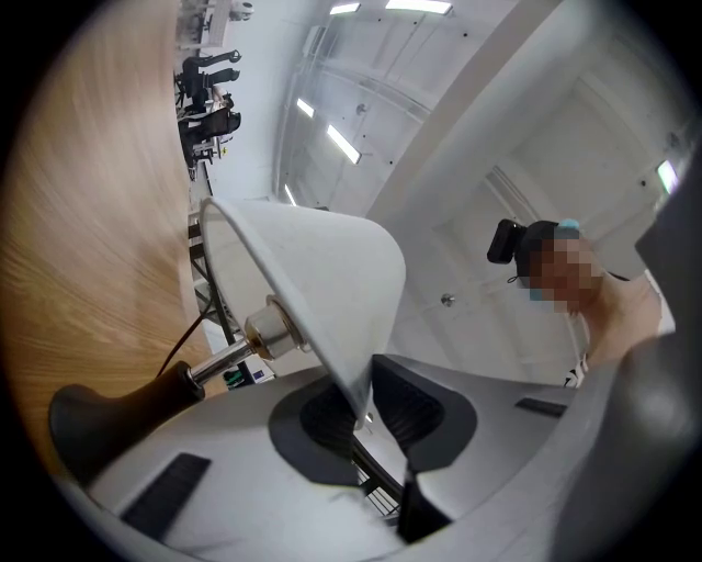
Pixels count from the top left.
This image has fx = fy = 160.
what depth is the spot at (247, 143) at
Measure in feet. Answer: 14.4
At what distance from the camera does the spot at (376, 181) appear in feet? Answer: 10.7
the spot at (223, 170) further from lens than the spot at (441, 177)
(Y/N) Answer: Y
